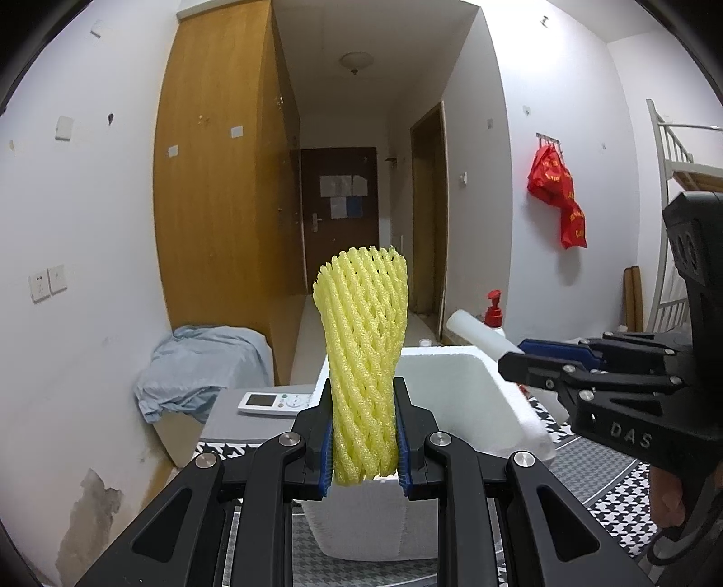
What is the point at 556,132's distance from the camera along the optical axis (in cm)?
108.4

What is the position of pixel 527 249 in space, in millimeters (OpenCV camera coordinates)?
(894, -358, 1300)

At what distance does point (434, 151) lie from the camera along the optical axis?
7.044 feet

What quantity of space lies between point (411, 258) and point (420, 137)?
1.30 metres

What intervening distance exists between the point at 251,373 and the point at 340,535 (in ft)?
3.60

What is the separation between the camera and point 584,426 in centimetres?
8.0

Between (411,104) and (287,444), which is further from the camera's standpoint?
(411,104)

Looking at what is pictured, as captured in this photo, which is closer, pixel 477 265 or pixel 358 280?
pixel 358 280

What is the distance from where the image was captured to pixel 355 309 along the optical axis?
11.6 cm

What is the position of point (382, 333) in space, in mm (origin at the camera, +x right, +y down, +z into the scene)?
(8, 8, 112)

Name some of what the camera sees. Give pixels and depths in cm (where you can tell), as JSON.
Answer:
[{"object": "white foam box", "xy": [461, 397], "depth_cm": 28.1}, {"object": "white tube", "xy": [479, 334], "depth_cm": 17.2}, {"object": "yellow foam net sleeve", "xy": [363, 343]}, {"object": "white remote", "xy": [273, 402], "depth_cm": 43.7}]

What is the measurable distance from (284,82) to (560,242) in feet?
7.79

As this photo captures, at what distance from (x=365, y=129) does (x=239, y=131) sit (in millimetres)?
2868

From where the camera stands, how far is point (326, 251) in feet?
12.31

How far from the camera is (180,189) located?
105.5 centimetres

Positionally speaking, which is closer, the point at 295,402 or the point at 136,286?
the point at 295,402

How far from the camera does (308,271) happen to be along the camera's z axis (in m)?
3.81

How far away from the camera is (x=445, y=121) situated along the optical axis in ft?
5.61
